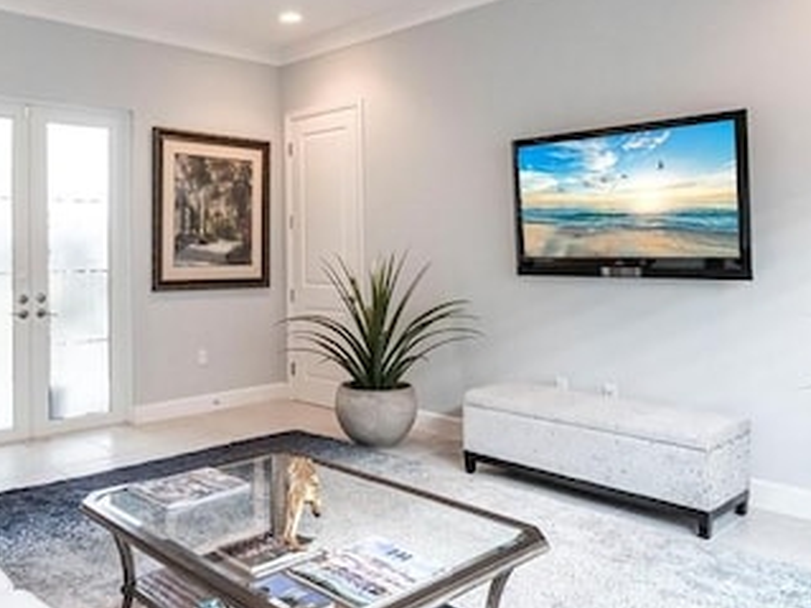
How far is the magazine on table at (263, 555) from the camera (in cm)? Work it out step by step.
Opposite edges: (221, 565), (315, 536)
Actual size ~ 26.7 cm
Apparent size = sqrt((315 - 221)**2 + (565 - 536)**2) = 98 px
Focal length ~ 740 px
Distance from the camera = focal length * actual size / apparent size = 740 * 26.7 / 98 = 201.6 cm
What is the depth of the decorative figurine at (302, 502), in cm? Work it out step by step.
Opposite edges: (298, 456), (295, 543)
Actual size ~ 28.8 cm
Apparent size = sqrt((298 - 295)**2 + (543 - 456)**2) = 87 px
Distance from the camera = focal length * actual size / apparent size = 740 * 28.8 / 87 = 245.0 cm
